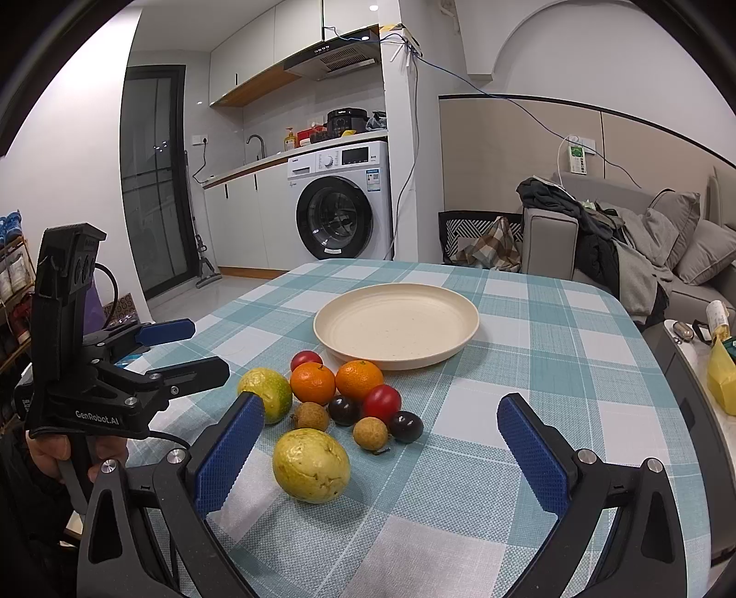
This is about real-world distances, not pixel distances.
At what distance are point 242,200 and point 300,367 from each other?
2139 mm

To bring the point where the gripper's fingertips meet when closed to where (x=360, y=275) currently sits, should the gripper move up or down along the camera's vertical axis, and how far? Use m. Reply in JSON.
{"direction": "up", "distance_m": 0.122}

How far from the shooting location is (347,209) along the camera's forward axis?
5.115ft

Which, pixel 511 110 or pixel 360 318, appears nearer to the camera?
pixel 360 318

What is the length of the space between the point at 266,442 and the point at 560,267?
111.5cm

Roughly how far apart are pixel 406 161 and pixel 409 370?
1288mm

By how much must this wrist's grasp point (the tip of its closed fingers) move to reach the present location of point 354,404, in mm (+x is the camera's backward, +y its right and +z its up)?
(-95, -23, -36)

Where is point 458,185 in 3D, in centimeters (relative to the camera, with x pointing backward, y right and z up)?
(-173.2, 53.1, 89.8)

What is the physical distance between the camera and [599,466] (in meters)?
0.051

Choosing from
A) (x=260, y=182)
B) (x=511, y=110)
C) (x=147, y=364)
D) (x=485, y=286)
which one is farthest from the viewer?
(x=260, y=182)

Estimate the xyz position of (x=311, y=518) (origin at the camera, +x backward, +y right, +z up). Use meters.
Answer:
(-0.146, -0.046, -0.133)

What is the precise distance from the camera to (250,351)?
1.090 ft

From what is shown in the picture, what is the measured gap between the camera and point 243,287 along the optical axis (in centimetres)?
202.5

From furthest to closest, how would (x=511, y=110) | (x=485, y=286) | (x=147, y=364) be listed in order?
(x=511, y=110) → (x=485, y=286) → (x=147, y=364)

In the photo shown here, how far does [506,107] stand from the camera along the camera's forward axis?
1.296 meters

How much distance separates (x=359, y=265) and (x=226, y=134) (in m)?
2.656

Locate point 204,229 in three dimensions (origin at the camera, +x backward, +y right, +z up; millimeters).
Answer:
(-2179, -1670, 817)

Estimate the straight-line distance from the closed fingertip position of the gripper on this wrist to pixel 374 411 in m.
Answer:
0.087

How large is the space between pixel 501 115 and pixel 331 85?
1325 mm

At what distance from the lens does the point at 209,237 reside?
2.252 m

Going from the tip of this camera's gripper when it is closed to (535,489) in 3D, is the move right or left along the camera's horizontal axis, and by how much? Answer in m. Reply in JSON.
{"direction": "right", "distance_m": 0.046}

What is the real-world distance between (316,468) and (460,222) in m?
1.830

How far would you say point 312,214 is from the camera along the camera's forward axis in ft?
5.154

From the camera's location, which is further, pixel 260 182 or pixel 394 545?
pixel 260 182

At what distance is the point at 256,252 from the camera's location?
2.015m

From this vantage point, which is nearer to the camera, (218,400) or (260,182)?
(218,400)

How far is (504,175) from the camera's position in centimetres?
153.9
